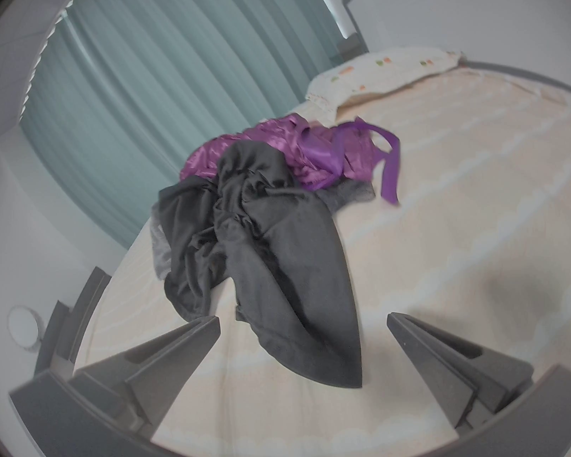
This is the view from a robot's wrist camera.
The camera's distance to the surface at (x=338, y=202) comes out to 20.1 centimeters.
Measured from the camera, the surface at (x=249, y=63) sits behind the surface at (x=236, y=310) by 80.3 centimeters.
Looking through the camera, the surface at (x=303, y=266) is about 16.2 centimeters away.
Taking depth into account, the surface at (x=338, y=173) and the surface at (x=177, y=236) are 25.2 centimeters apart.
